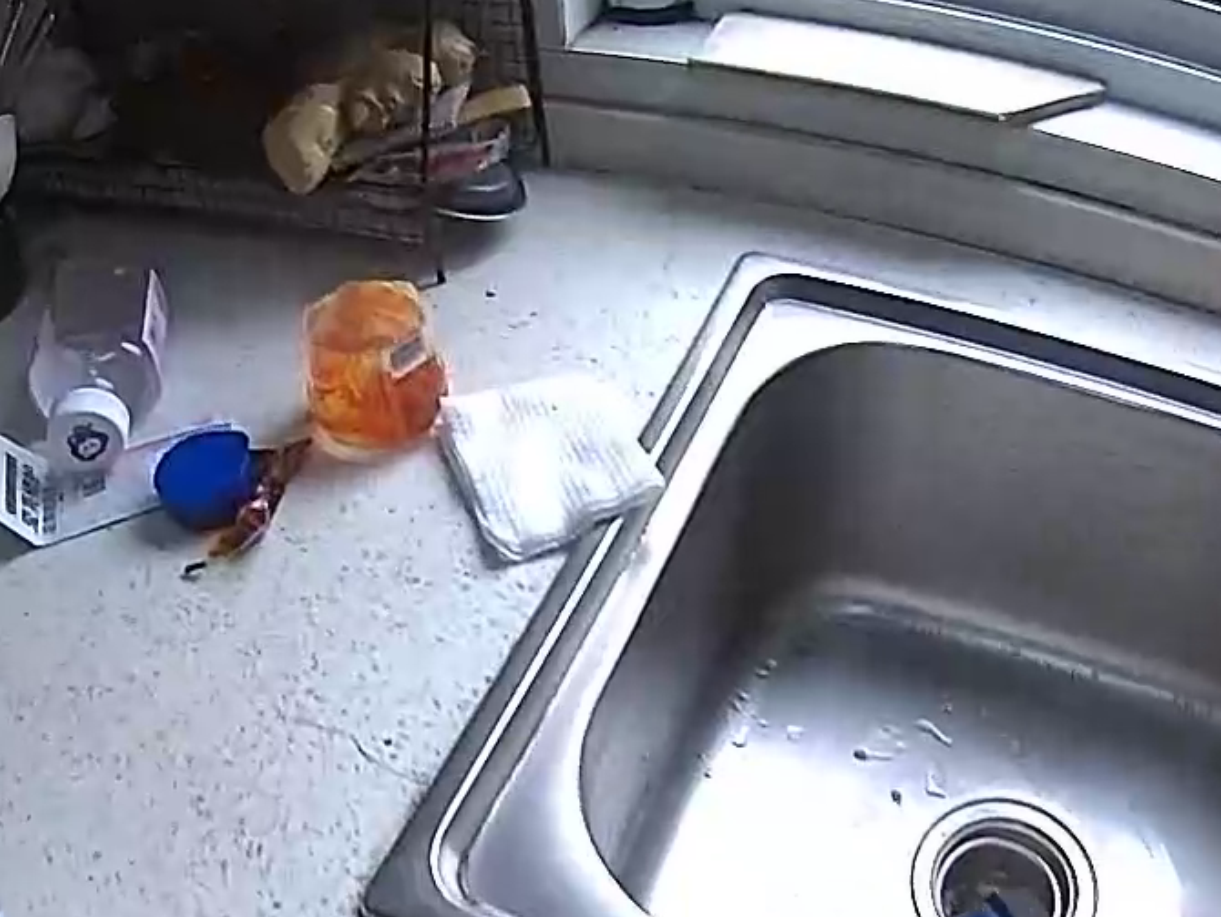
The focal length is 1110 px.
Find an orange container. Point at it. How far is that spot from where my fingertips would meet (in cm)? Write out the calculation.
Where the fingertips would meet: pixel (492, 884), depth ≈ 12.9 cm
Orange container: pixel (367, 336), depth ≈ 46.2 cm
Forward = object depth - fingertip depth = 46.2 - 12.9 = 33.3 cm
Right of the fingertips ≈ -5.0 cm
Down from the fingertips ≈ -13.9 cm
Total distance = √(forward² + right² + down²) = √(33.3² + (-5.0)² + (-13.9)²) = 36.4 cm
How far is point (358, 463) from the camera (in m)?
0.492
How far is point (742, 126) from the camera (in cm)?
59.1
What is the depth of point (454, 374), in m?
0.529
